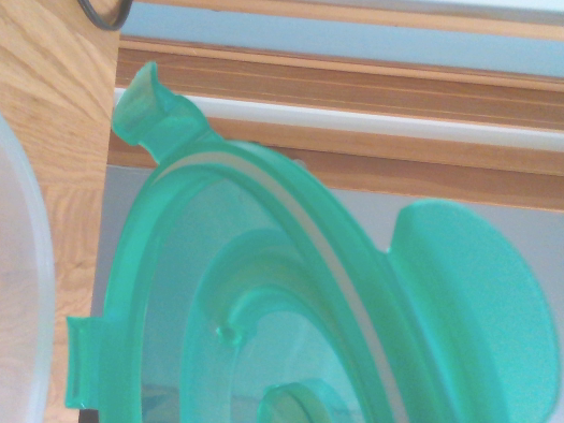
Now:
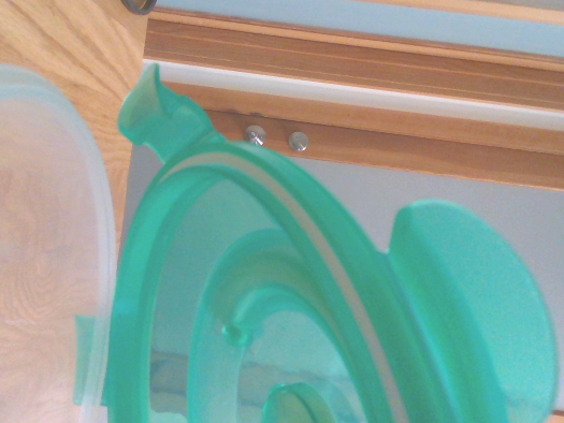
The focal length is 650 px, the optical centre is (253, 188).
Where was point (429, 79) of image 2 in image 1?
[424, 103]
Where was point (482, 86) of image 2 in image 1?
[478, 108]
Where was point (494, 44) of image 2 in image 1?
[488, 66]
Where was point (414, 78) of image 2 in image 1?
[409, 102]
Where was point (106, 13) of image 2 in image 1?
[70, 26]
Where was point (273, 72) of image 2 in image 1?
[268, 100]
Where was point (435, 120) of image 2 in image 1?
[433, 144]
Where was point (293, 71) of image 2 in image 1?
[288, 98]
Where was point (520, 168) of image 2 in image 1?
[521, 190]
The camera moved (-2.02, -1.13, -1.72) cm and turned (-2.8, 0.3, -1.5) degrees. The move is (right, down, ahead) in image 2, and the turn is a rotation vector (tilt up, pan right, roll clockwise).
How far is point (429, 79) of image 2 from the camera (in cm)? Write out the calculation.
Same point in image 1: (424, 103)
Lens distortion: small
Corrected for the turn = (424, 103) rotated by (2.8, -0.3, 1.5) degrees = (424, 75)
Shift in x = 424 - 429 = -5 px, too small to triangulate
Depth ≈ 216.7 cm
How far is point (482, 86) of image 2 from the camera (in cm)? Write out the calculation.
Same point in image 1: (478, 108)
Lens distortion: small
Corrected for the turn = (478, 108) rotated by (2.8, -0.3, 1.5) degrees = (478, 82)
Shift in x = 478 - 482 = -4 px, too small to triangulate
Depth ≈ 218.9 cm
